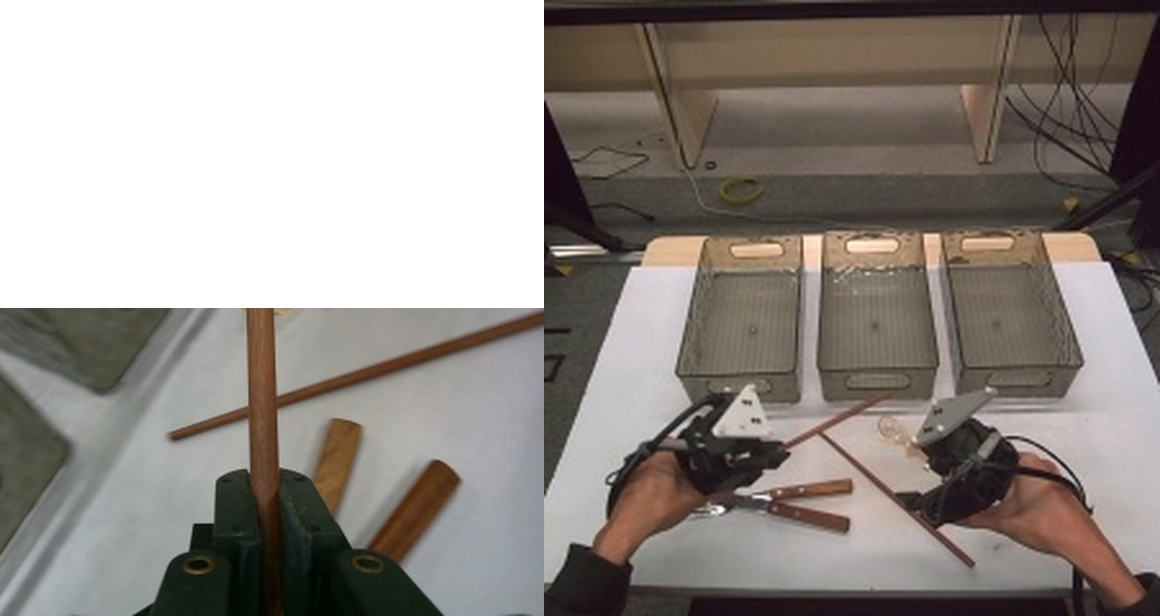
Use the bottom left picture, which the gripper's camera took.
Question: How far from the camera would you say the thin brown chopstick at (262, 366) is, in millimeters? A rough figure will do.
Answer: 99 mm

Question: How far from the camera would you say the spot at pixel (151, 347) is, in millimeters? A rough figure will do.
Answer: 225 mm

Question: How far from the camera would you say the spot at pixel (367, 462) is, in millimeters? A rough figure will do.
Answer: 197 mm

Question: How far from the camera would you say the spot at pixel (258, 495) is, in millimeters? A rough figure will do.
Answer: 96 mm

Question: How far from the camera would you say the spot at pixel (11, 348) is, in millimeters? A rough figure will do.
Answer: 214 mm

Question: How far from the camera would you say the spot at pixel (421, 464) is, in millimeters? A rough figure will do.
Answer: 197 mm

